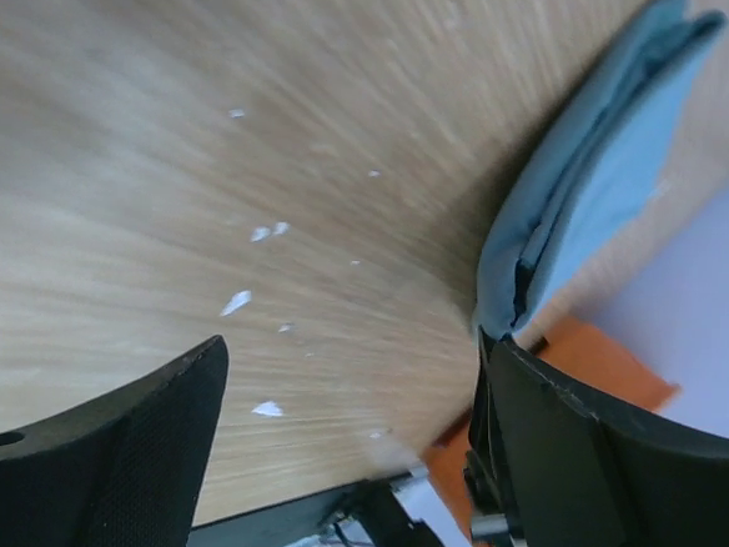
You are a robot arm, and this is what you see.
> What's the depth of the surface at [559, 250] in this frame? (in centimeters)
29.8 centimeters.
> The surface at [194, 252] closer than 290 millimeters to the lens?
Yes.
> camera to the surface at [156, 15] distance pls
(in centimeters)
13.3 centimeters.
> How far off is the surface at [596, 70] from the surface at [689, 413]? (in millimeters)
727 millimeters.
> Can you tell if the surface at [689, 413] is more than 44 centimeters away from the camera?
Yes.
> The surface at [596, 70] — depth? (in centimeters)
29.4 centimeters.
